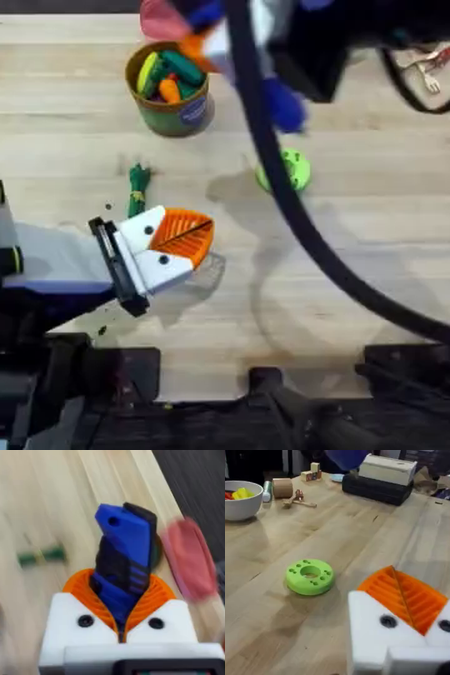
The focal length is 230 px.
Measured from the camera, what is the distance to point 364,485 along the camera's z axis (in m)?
0.806

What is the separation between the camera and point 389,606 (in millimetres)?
135

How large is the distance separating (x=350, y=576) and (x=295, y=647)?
0.184 meters

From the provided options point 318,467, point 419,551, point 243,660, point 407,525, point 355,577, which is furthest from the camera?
point 318,467

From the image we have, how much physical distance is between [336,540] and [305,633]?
0.930ft

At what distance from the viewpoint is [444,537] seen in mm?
624

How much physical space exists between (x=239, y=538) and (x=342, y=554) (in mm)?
245

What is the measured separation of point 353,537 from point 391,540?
0.324 ft

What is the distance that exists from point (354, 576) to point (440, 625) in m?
0.337

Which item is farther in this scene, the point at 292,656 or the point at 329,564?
the point at 329,564

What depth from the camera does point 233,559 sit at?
0.466 metres

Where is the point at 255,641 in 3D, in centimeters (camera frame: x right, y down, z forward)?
(-11.4, 11.0, 31.7)

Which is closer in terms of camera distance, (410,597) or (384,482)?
(410,597)

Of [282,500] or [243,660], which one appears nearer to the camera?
[243,660]

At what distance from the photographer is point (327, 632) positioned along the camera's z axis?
340mm

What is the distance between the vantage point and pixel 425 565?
0.506 meters

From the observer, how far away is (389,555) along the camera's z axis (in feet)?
1.728

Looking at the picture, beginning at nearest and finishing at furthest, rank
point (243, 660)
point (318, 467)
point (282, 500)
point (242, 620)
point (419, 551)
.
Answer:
1. point (243, 660)
2. point (242, 620)
3. point (419, 551)
4. point (282, 500)
5. point (318, 467)

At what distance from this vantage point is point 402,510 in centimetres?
75.6

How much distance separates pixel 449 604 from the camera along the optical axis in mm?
130

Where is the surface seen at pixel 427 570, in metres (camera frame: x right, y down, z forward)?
(0.193, 0.018, 0.491)

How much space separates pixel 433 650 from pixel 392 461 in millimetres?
856

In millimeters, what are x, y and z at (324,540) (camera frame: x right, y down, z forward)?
(-31, -53, 557)
